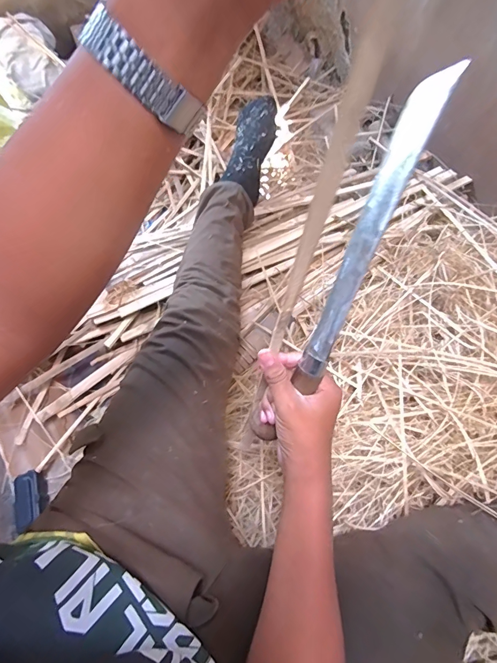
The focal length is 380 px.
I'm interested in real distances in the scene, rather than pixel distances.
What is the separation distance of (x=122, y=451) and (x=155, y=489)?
59mm

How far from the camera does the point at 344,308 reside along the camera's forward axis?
36.1 cm

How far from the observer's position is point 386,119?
1.049 m

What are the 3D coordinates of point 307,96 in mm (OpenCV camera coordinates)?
(173, -694, 1129)

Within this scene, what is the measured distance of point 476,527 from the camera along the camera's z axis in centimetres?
50.0

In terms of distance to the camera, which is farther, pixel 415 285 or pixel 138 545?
pixel 415 285

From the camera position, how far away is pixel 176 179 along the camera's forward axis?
3.195 feet

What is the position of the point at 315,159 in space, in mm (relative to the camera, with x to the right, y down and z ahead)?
(187, -483, 1072)

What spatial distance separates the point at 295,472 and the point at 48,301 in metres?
0.276

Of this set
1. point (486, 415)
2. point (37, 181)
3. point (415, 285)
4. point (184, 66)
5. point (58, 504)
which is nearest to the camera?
point (184, 66)

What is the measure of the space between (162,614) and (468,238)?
0.819m

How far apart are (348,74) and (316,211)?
3.654 ft

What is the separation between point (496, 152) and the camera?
2.837ft

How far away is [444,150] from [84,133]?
1.038 metres

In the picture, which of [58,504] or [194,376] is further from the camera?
[194,376]

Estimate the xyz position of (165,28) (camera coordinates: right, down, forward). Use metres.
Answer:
(-0.036, -0.130, 0.164)

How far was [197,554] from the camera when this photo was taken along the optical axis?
0.394 metres

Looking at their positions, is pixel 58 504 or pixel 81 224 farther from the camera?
pixel 58 504

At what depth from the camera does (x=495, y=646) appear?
1.929ft

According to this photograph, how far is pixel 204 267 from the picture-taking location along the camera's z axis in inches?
27.01

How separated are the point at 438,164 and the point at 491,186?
150mm

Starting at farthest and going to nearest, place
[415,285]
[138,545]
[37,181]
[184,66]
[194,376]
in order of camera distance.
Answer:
[415,285] > [194,376] > [138,545] > [37,181] > [184,66]

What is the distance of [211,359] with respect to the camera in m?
0.561
